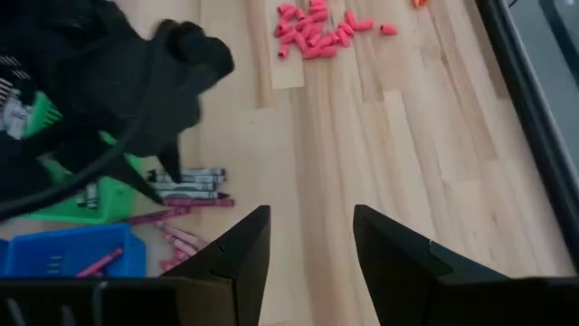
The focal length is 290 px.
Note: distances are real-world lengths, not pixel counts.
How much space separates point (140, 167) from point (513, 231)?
16.72 inches

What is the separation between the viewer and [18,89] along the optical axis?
1.241 feet

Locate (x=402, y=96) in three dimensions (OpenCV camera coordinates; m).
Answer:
(0.144, -0.085, 0.366)

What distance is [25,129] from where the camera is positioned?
35.8cm

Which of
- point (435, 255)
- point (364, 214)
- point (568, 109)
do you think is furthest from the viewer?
point (568, 109)

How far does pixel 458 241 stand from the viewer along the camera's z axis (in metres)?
0.311

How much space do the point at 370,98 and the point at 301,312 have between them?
0.850 feet

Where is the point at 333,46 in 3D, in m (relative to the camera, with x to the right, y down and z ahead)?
(0.061, -0.154, 0.383)

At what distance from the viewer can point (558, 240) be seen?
0.308 meters

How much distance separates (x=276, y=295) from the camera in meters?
0.300

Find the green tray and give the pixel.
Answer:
(103,196)

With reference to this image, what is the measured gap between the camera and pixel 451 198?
0.325 metres

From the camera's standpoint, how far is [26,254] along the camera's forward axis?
10.98 inches

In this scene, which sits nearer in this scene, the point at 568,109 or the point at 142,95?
the point at 142,95

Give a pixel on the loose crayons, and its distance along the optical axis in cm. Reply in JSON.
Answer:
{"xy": [189, 185], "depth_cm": 33.5}

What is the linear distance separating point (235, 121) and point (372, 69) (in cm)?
18.8

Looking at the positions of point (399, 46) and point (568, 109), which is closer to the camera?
point (399, 46)

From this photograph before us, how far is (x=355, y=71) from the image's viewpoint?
379 millimetres

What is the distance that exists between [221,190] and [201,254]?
275mm
